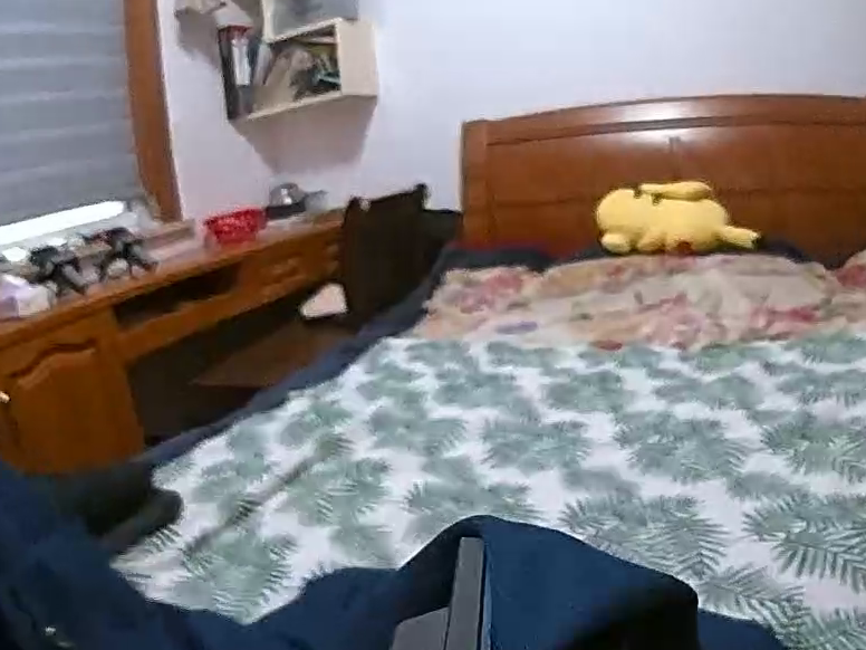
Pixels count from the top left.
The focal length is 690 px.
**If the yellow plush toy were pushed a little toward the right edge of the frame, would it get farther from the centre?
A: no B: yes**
B

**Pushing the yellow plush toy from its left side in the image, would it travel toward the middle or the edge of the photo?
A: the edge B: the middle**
A

